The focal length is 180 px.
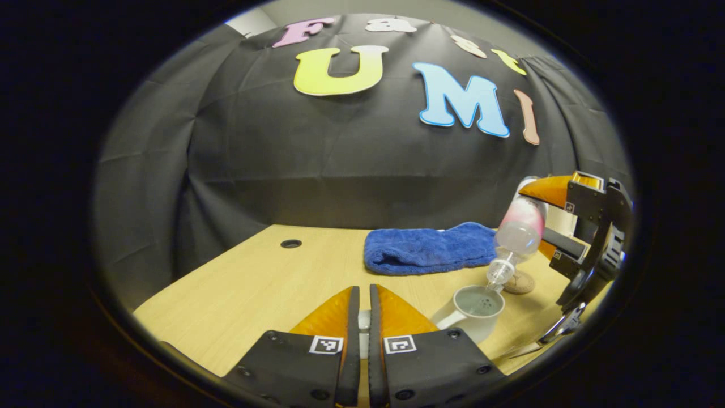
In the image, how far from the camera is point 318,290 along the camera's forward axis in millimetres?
261

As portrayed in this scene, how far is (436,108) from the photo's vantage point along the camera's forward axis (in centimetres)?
47.2

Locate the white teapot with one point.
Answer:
(473, 311)

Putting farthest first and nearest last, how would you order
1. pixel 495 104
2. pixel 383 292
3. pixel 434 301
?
pixel 495 104, pixel 434 301, pixel 383 292

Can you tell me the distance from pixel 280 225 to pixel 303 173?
0.231 m

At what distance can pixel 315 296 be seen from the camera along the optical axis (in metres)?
0.244

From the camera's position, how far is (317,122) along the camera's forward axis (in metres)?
0.495

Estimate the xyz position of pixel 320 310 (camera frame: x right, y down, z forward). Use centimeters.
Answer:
(-2.8, 7.6, 9.9)

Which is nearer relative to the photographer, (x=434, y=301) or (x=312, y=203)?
(x=434, y=301)

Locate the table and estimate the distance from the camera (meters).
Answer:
(255, 294), 0.225 meters

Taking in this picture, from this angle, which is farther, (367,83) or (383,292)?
(367,83)

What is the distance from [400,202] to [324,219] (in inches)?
9.88

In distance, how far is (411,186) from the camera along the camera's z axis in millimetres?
539

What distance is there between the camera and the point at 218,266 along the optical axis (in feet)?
0.930

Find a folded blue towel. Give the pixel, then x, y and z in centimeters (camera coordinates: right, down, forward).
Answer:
(430,249), at (14.1, 9.6, 35.2)

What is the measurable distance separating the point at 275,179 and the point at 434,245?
1.701 feet

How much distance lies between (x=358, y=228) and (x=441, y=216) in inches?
11.00

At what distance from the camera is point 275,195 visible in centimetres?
55.9

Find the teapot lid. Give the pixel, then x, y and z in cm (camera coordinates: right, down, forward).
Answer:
(364, 322), at (0.1, 7.6, 8.7)

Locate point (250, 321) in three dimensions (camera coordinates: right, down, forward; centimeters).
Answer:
(-15.3, 17.2, 16.2)

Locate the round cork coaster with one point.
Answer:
[520,281]

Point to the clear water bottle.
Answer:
(518, 232)

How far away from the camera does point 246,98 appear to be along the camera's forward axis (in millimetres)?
458
